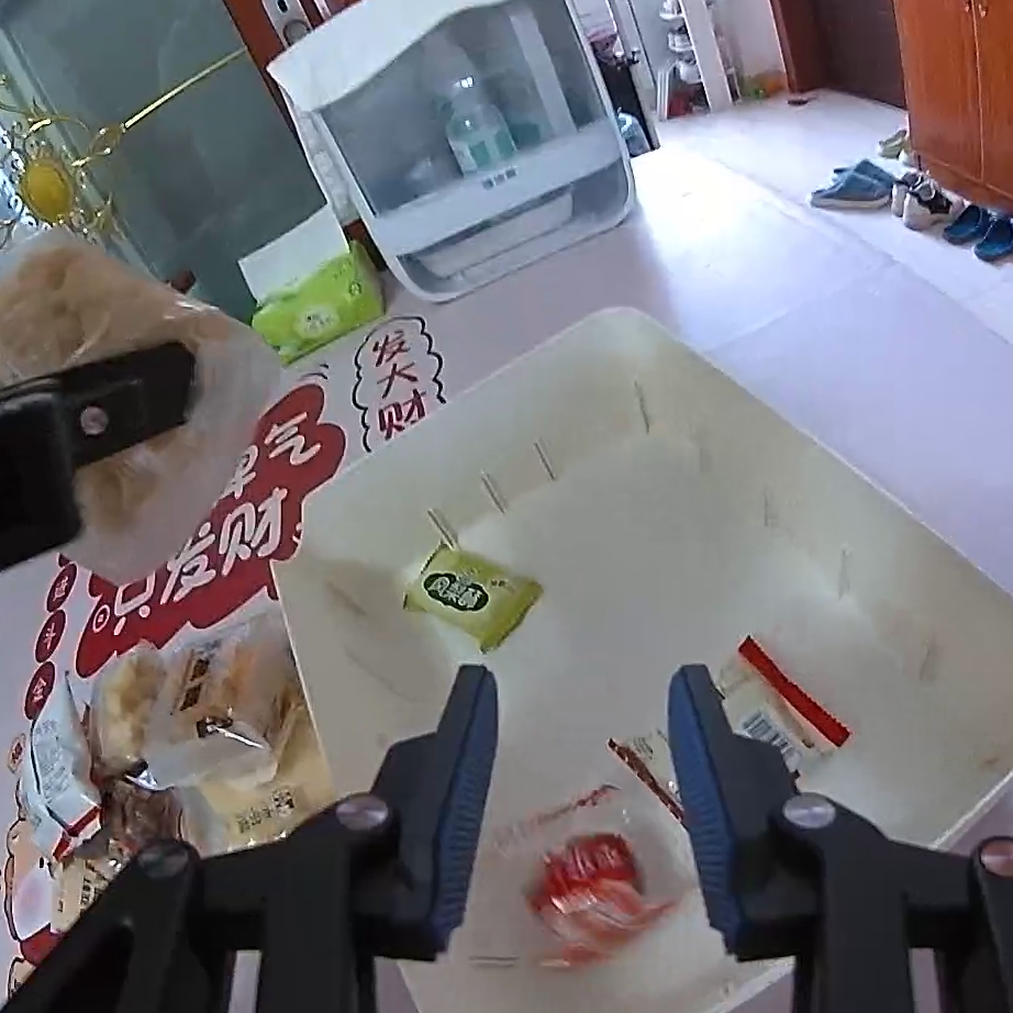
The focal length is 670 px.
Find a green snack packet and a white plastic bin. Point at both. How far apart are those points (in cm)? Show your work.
Green snack packet: at (459, 588), depth ~ 36.7 cm
White plastic bin: at (691, 523), depth ~ 36.8 cm
Difference in the image plane ~ 13.3 cm
Depth difference = 36.8 - 36.7 = 0.1 cm
Straight-line distance = sqrt(difference in the image plane**2 + depth difference**2) = sqrt(13.3**2 + 0.1**2) = 13.3 cm
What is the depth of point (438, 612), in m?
0.364
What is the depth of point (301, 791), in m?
0.297
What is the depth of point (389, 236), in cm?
54.9
